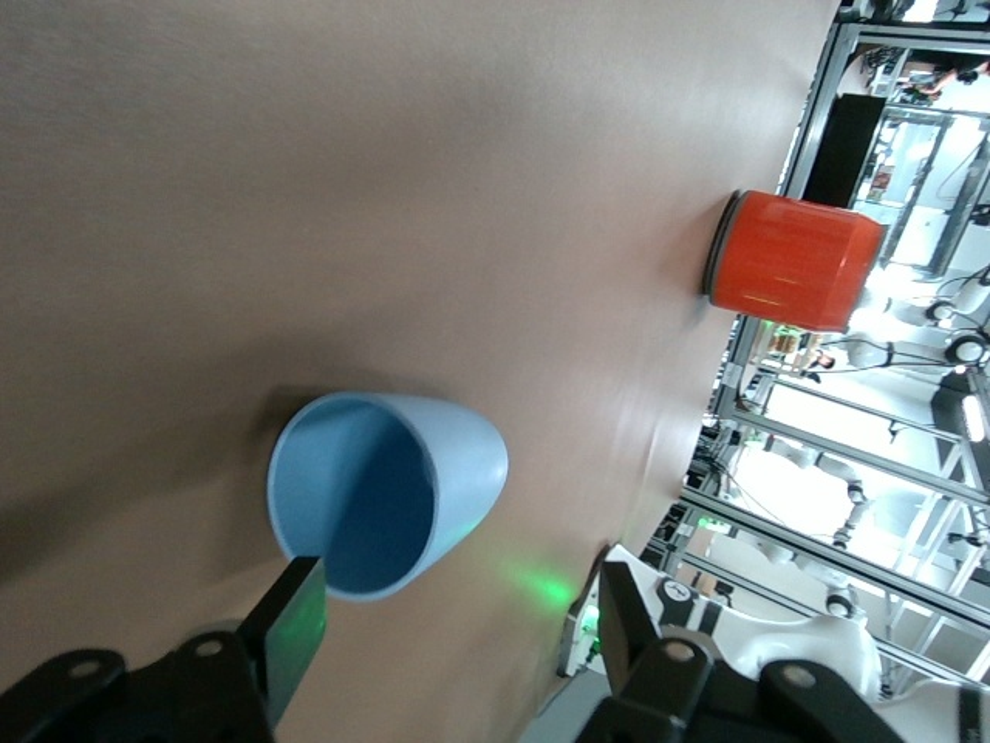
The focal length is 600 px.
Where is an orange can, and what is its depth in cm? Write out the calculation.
Pixel: (789, 259)
Edge pixels: (776, 320), (807, 202)
Size in the image = sqrt((807 - 776)^2 + (320 - 202)^2) = 122 px
Actual size ≈ 17.0 cm
Depth = focal length * actual size / size in the image = 600 * 17.0 / 122 = 83.6 cm
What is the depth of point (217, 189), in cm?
18.1
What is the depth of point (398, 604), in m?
0.376
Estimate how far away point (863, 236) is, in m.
0.786
